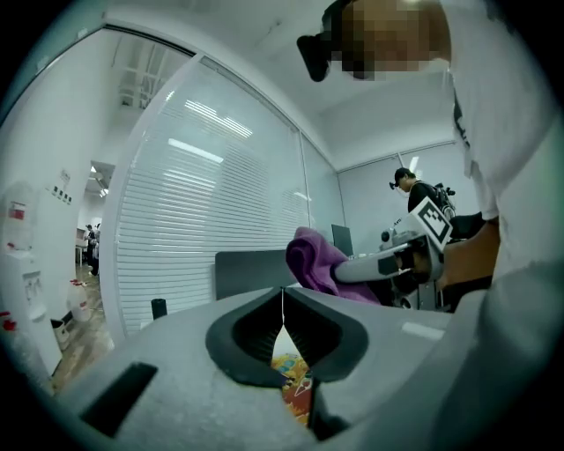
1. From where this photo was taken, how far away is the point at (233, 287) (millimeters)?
The depth is 539mm.
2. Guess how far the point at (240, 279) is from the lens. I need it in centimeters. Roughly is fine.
57cm, roughly.
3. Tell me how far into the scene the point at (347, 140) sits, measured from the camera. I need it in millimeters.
The depth is 2180mm.
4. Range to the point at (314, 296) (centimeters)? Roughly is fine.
9cm from the camera.
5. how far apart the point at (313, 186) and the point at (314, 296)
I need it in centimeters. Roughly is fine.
146cm
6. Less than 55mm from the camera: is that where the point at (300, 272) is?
no
